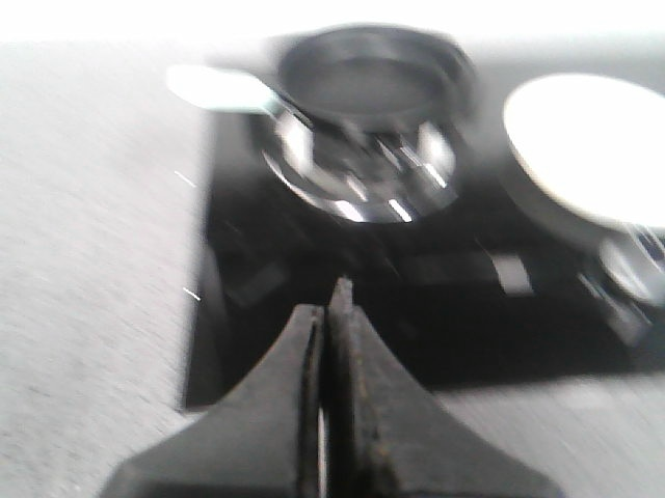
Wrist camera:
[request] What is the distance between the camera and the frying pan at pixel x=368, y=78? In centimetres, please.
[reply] The frying pan at pixel x=368, y=78 sits about 45.4 centimetres away.
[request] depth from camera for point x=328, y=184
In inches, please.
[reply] Its depth is about 17.0 inches.
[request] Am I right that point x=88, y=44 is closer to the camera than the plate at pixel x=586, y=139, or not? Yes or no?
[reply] no
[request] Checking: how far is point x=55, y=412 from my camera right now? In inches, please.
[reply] The depth is 11.9 inches.
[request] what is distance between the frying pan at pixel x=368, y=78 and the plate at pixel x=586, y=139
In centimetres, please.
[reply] It comes to 21.6 centimetres.
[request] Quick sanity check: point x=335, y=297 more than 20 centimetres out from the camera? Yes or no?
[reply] no
